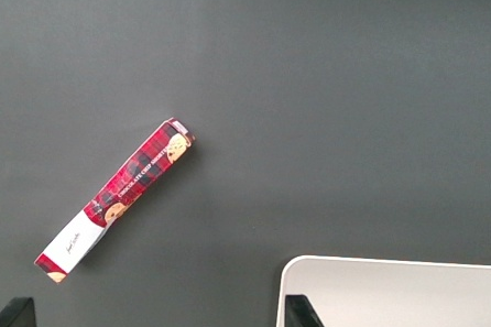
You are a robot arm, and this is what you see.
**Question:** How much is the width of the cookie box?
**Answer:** To fit around the cookie box, the fingers should spread 1.5 inches.

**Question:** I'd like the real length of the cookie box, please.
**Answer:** In the real world, the longest dimension of the cookie box is about 9.4 inches.

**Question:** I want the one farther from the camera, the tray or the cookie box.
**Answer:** Of the tray and the cookie box, the more remote from the camera is the tray.

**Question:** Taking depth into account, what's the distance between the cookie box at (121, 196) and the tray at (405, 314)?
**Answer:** distance from the cookie box to the tray is roughly 17.1 inches

